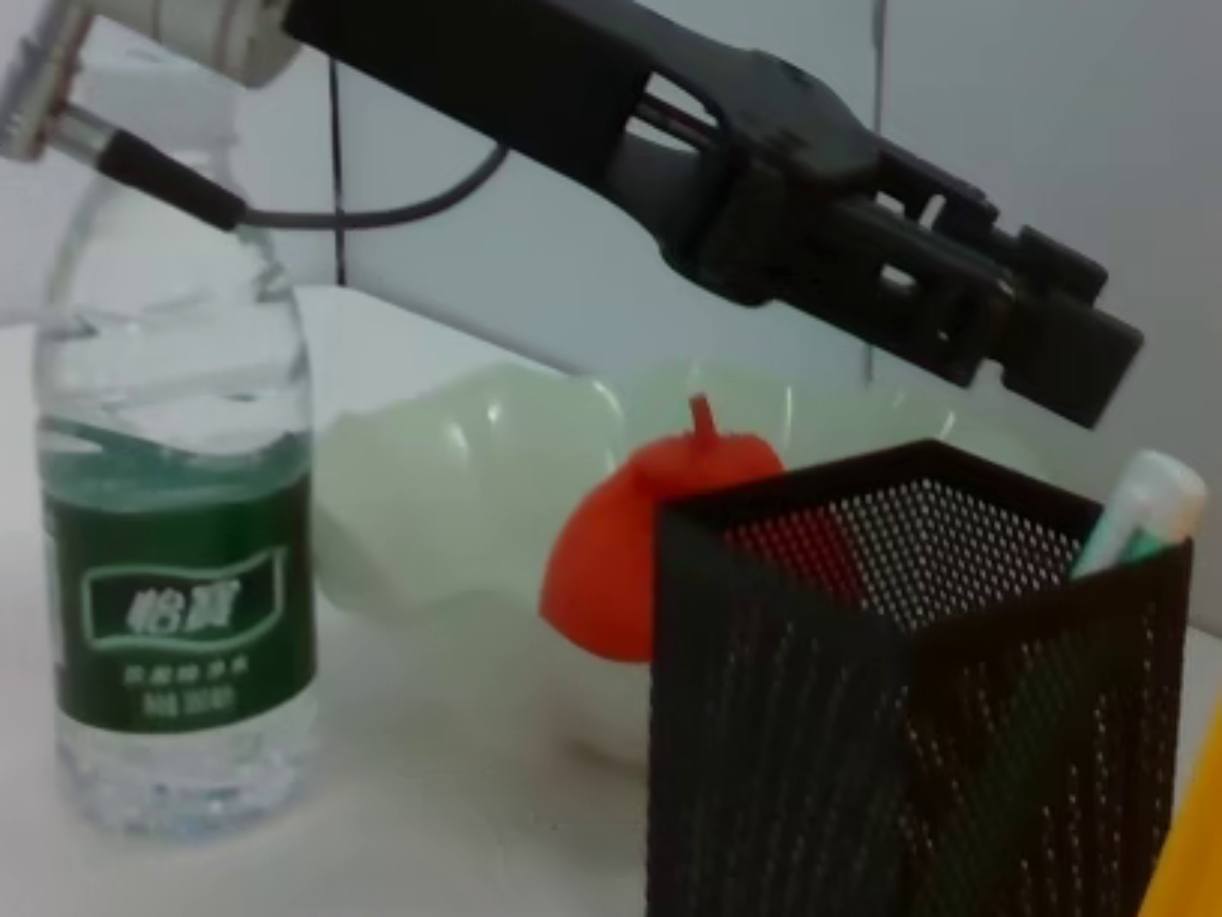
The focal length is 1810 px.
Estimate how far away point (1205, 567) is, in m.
0.56
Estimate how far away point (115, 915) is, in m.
0.40
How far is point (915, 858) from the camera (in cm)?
29.5
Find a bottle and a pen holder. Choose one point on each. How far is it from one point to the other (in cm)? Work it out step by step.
Bottle: at (172, 352), depth ≈ 40.1 cm
Pen holder: at (912, 732), depth ≈ 28.8 cm
Offset in the image plane ≈ 16.7 cm
Depth offset = 40.1 - 28.8 = 11.3 cm
Distance = √(offset in the image plane² + depth offset²) = √(16.7² + 11.3²) = 20.2 cm
